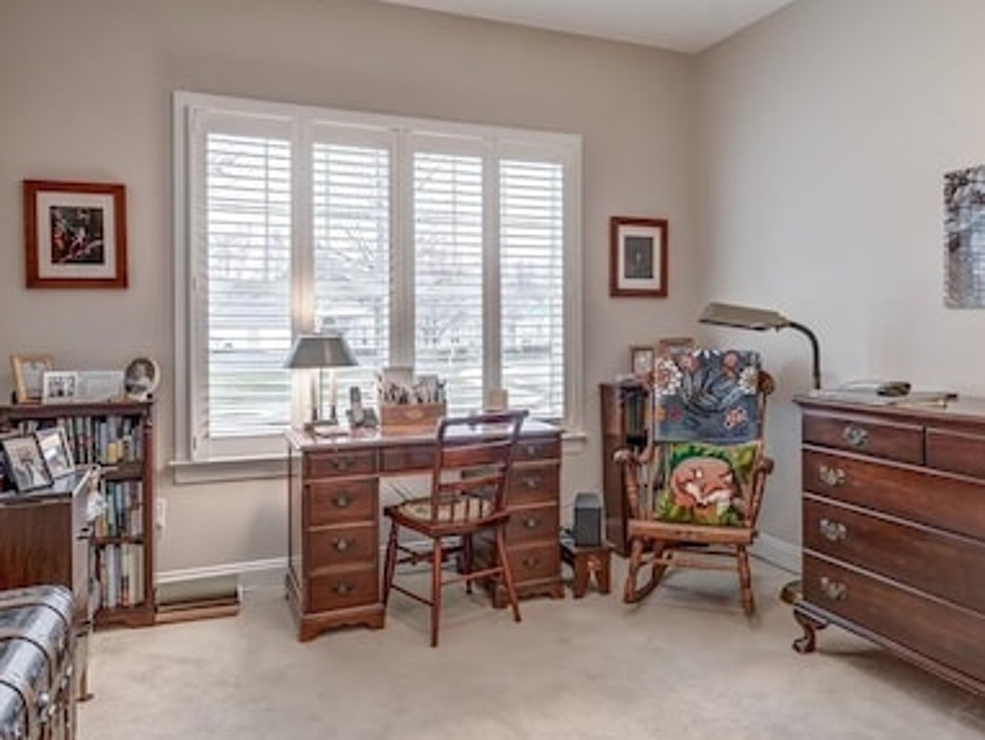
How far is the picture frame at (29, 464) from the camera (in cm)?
236.9
